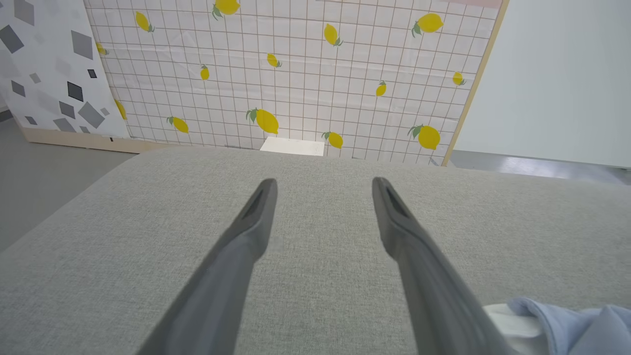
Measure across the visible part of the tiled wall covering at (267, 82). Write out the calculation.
Actual span ≈ 127.9 cm
Endpoints: (109, 82), (473, 82)
Span in pixels = 473 − 109 = 364 px
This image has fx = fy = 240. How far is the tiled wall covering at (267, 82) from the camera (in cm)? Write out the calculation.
Distance = focal length × actual span / span in pixels = 240 × 127.9 / 364 = 84.3 cm
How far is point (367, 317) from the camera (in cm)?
17.4
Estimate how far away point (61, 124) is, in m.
1.002
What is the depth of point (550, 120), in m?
0.956
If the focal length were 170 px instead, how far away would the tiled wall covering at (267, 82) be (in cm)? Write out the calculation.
Distance = focal length × actual span / span in pixels = 170 × 127.9 / 364 = 59.7 cm
